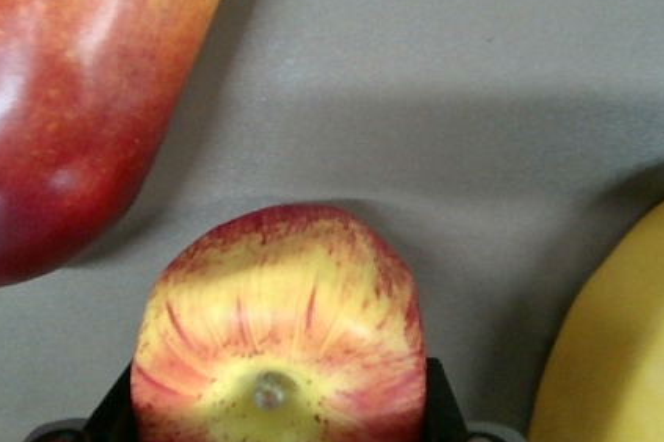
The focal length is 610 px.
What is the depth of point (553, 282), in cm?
17.9
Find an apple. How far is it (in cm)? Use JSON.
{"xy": [278, 373], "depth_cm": 12.2}
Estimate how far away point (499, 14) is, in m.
0.174
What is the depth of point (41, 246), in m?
0.145
